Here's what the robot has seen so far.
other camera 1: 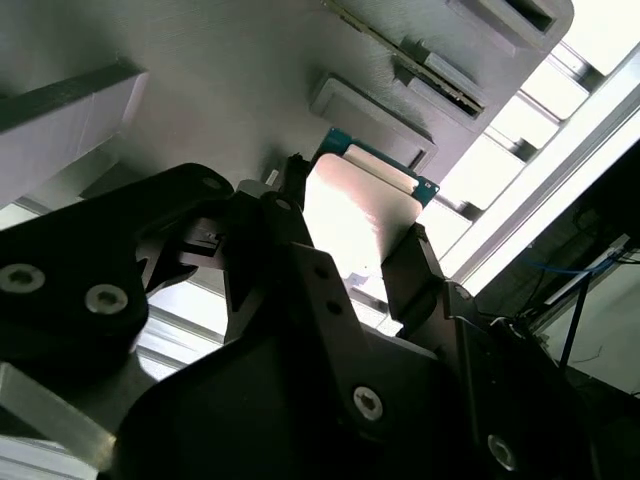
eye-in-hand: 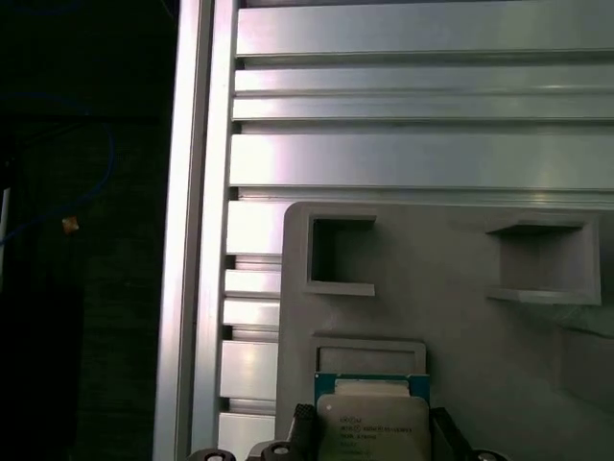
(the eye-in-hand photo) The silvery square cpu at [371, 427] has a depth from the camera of 0.121 m.
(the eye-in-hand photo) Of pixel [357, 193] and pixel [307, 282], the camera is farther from pixel [357, 193].
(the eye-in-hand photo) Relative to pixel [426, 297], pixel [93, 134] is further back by 0.917 m.
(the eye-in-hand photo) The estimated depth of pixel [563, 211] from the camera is 0.200 m.
